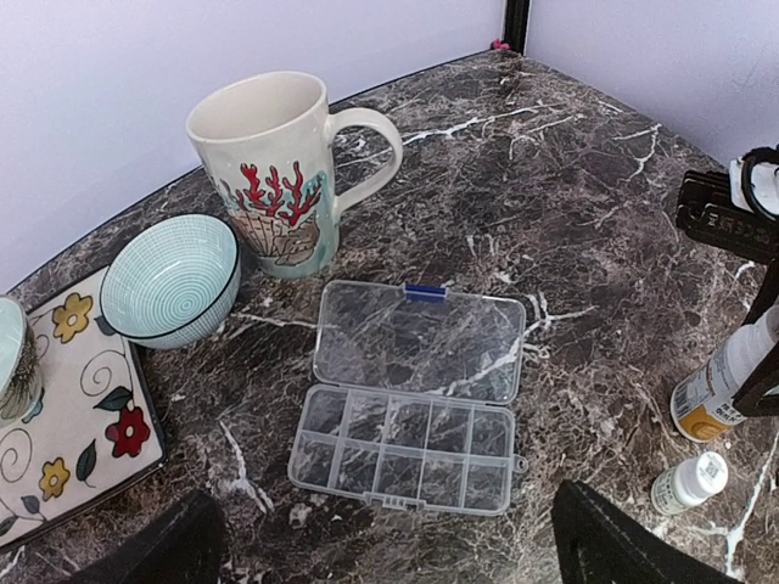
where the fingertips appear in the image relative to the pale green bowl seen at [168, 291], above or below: Below
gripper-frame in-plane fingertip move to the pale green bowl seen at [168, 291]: Left by 16.7 centimetres and down by 3.2 centimetres
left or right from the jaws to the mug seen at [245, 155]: Left
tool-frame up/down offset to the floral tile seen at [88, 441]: Down by 10.7 centimetres
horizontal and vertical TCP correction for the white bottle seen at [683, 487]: Right by 16.9 centimetres and down by 8.3 centimetres
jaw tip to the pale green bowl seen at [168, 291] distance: 27.0 centimetres
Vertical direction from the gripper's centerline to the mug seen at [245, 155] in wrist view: Up
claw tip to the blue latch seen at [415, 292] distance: 17.7 centimetres
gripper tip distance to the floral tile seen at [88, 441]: 26.4 centimetres
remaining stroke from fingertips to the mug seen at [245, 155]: 16.9 centimetres
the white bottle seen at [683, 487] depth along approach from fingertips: 5.4 centimetres
